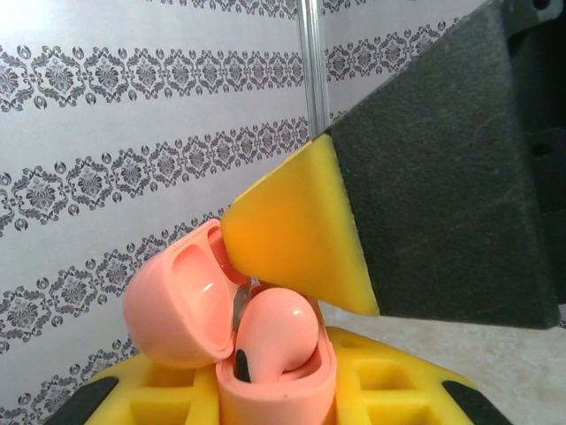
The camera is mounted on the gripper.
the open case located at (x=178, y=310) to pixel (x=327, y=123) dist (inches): 31.4
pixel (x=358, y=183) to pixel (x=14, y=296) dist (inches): 19.4
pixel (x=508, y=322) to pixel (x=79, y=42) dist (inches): 20.9
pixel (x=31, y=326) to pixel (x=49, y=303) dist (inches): 1.3
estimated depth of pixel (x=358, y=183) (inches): 2.3
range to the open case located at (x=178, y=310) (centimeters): 5.0
